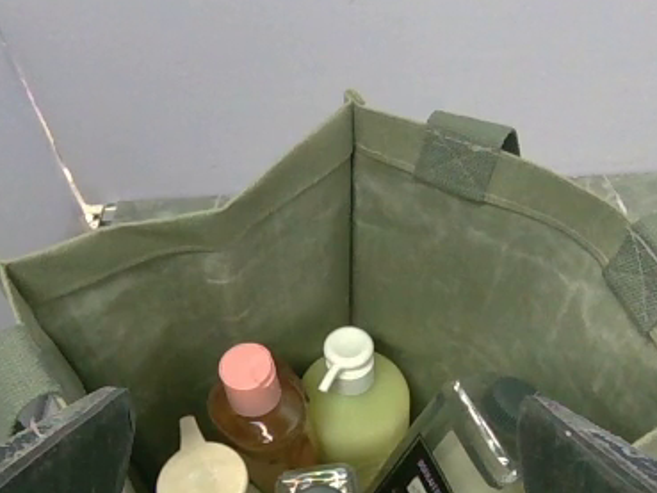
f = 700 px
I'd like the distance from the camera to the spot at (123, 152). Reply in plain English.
Roughly 0.741 m from the viewpoint.
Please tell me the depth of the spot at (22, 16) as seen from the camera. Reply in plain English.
Looks like 0.627 m.
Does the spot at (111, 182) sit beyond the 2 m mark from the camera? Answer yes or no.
No
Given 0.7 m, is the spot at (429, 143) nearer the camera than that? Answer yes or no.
Yes
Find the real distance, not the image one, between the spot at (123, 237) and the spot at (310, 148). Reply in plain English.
Just about 0.102 m.
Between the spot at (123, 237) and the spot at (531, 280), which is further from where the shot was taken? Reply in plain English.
I'd go with the spot at (531, 280).
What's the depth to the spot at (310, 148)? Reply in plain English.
0.354 m, roughly.
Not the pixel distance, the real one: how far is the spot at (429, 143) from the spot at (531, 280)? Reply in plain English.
About 0.091 m.
